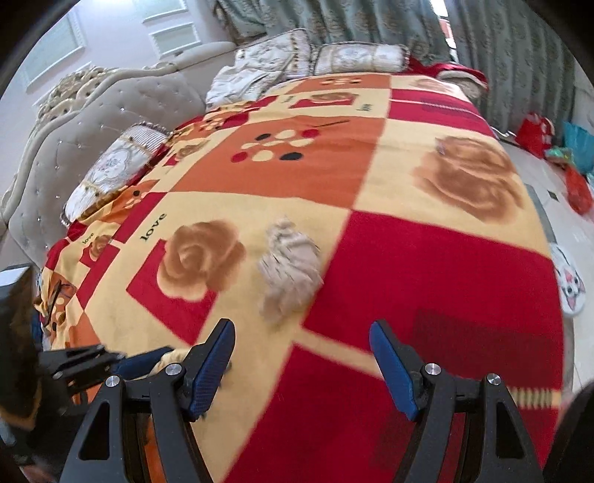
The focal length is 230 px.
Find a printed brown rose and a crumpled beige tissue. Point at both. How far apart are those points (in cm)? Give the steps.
Printed brown rose: pixel (204, 256), depth ≈ 22.7 cm
Crumpled beige tissue: pixel (290, 271), depth ≈ 15.0 cm
Gap across the image ≈ 9.4 cm
Depth gap = 22.7 − 15.0 = 7.7 cm
Total distance = √(gap across the image² + depth gap²) = √(9.4² + 7.7²) = 12.2 cm
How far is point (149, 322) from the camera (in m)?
0.197
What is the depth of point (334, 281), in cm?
17.3
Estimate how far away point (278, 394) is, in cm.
13.3
